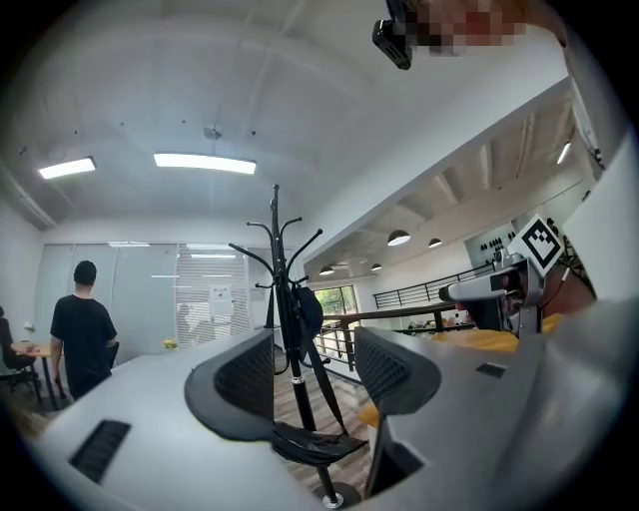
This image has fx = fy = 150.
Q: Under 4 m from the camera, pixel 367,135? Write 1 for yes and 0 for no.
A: 1
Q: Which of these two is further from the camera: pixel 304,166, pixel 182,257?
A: pixel 304,166
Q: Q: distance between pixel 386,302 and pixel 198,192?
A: 8.08 m
